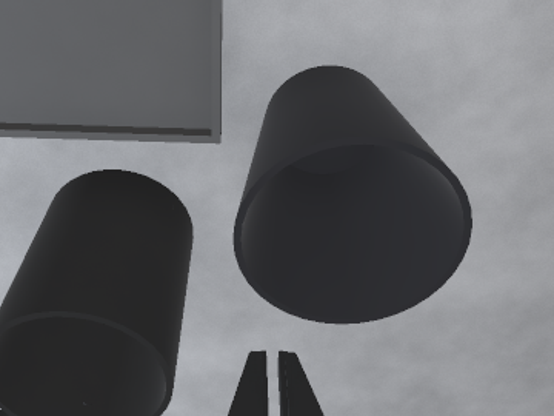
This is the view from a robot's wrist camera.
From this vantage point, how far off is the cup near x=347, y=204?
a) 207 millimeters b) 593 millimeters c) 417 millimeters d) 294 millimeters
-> d
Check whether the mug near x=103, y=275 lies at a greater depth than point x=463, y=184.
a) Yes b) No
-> b
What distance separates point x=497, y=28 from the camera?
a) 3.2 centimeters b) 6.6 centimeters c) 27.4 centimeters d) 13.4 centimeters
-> c
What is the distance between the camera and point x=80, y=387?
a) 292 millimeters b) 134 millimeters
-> a
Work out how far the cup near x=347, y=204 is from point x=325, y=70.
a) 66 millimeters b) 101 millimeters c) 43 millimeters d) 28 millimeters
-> a
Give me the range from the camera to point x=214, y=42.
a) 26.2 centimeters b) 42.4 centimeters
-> a
